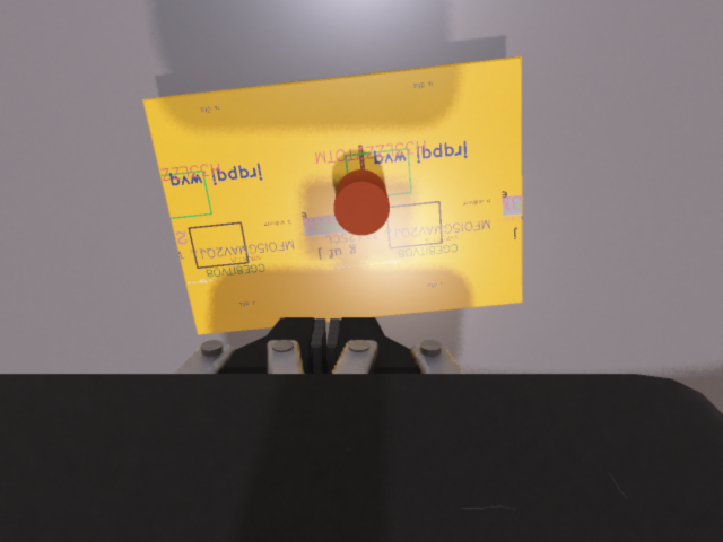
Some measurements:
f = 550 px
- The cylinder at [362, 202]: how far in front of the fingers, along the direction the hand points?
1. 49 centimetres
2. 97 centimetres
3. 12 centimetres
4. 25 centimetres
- 3
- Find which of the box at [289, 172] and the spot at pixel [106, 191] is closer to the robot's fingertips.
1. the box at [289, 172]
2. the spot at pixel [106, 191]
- 1
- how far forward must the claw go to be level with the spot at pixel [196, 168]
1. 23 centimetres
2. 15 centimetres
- 2
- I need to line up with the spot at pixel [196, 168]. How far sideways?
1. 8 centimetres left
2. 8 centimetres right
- 1
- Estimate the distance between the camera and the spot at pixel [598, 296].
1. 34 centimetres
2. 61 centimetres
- 1
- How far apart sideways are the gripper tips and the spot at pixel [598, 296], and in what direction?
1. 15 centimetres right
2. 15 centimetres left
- 1
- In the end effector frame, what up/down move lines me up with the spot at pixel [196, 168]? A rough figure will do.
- 2 centimetres up
